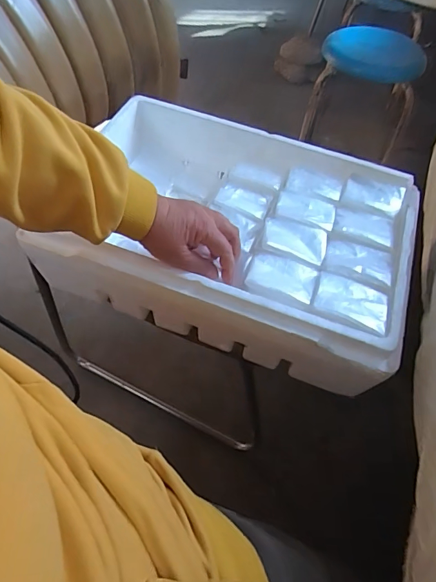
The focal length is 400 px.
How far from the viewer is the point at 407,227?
532 mm

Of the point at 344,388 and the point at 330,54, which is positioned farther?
the point at 330,54

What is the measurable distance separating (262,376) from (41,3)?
2.609 feet

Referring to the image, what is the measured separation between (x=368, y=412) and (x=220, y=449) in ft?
1.116

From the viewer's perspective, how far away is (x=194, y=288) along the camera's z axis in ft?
1.527

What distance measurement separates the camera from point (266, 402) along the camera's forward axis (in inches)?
37.15

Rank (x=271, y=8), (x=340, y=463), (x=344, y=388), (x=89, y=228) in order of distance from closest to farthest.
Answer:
(x=89, y=228), (x=344, y=388), (x=340, y=463), (x=271, y=8)

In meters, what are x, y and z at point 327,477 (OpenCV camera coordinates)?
(0.235, 0.402, 0.864)

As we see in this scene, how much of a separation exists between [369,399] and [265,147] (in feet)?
1.895

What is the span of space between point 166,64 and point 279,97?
1061 millimetres

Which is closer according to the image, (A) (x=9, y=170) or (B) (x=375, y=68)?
(A) (x=9, y=170)

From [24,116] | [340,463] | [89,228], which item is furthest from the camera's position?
[340,463]

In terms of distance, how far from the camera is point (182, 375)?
1015mm

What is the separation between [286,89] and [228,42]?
33.7cm

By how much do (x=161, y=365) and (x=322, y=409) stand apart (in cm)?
40.5

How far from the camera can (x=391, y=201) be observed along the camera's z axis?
1.868 ft

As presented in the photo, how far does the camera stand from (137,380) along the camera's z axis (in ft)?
3.410

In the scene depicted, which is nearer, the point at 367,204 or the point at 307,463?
the point at 367,204

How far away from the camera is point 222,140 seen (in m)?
0.648

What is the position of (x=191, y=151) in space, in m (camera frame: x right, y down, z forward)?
(-0.045, -0.236, 0.679)

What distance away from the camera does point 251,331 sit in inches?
18.53

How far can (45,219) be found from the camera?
373 mm

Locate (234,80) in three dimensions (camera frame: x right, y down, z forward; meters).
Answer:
(0.067, -0.863, 1.645)
